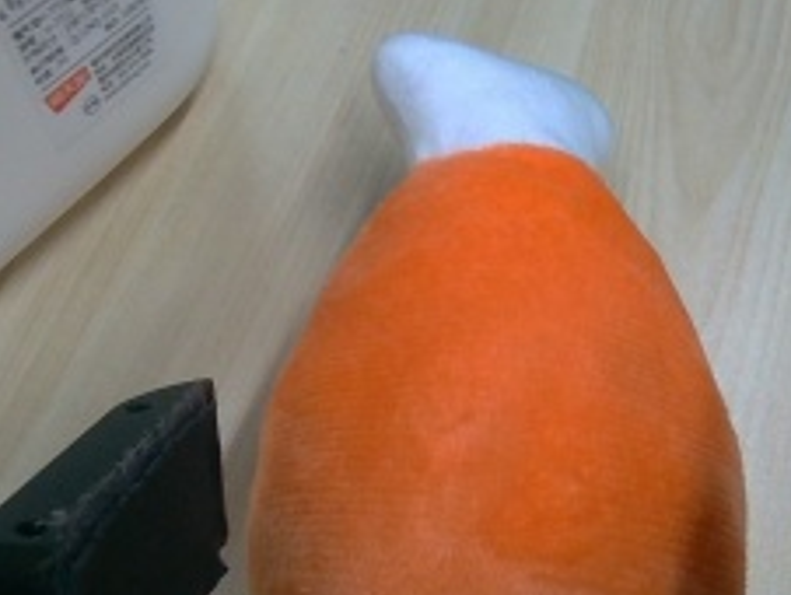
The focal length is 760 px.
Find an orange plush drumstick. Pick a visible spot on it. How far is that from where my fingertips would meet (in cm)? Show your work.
Where the fingertips would meet: at (520, 425), depth ≈ 11.4 cm
Orange plush drumstick: at (498, 516), depth ≈ 9.0 cm
Ahead = object depth - fingertip depth = 9.0 - 11.4 = -2.4 cm
Right of the fingertips ≈ -0.4 cm
Down from the fingertips ≈ 0.9 cm
Straight-line distance = √(ahead² + right² + down²) = √((-2.4)² + (-0.4)² + 0.9²) = 2.6 cm
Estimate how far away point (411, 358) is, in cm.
9.9
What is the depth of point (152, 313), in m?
0.159
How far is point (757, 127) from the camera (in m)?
0.198
